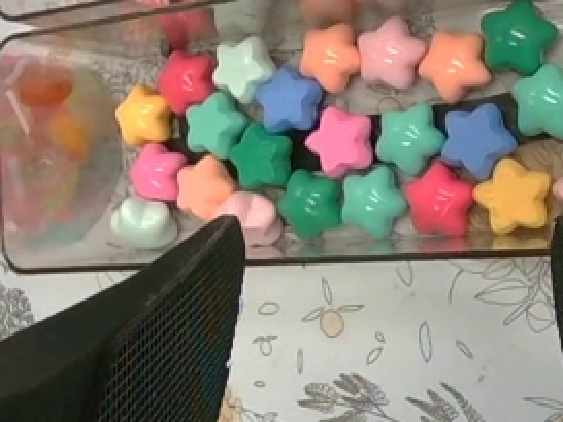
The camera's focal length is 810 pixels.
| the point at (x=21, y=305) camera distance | 36.1 cm. |
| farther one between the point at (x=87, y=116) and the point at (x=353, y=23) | The point at (x=87, y=116). |
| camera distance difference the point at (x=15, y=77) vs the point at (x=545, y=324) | 6.2 cm. |
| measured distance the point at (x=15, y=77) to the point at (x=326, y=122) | 12.2 cm. |
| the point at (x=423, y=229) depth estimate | 26.0 cm. |
